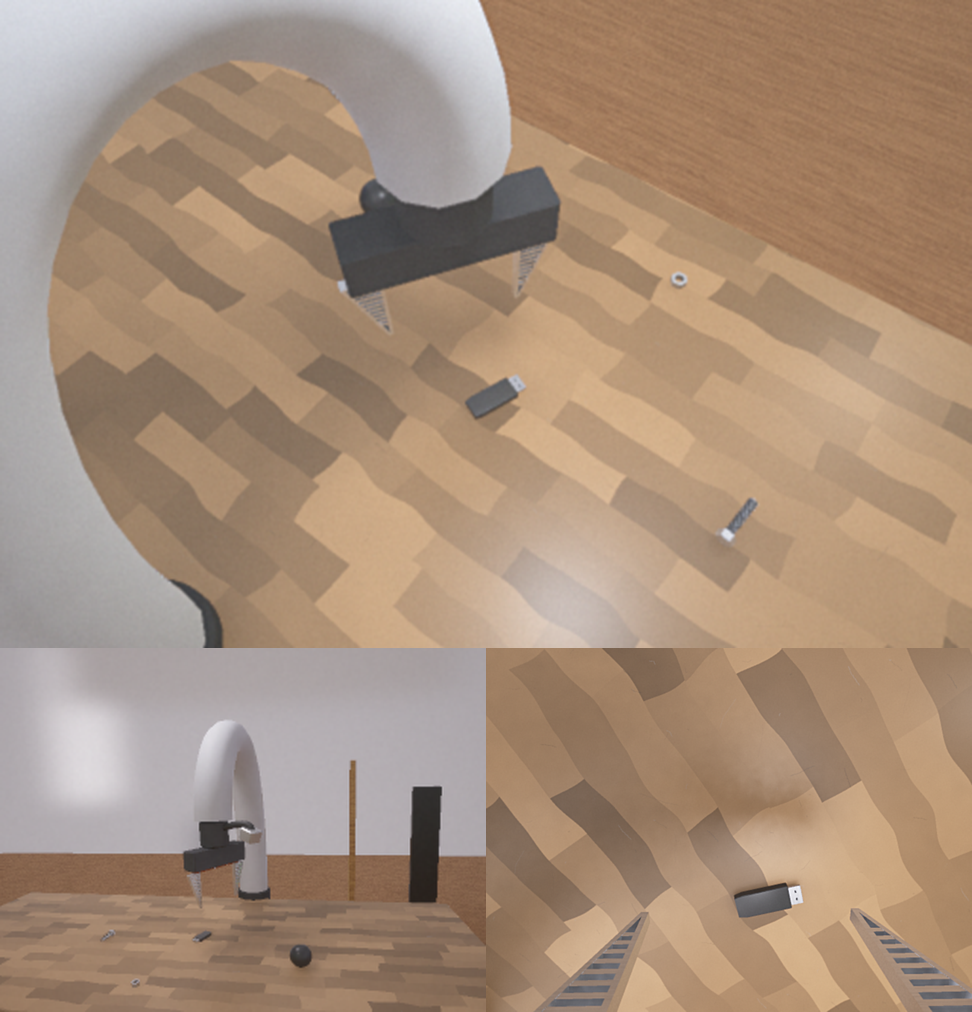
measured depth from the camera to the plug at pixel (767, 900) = 0.231m
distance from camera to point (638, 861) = 0.229m
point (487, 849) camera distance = 0.225m
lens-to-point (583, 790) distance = 0.214m
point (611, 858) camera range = 0.228m
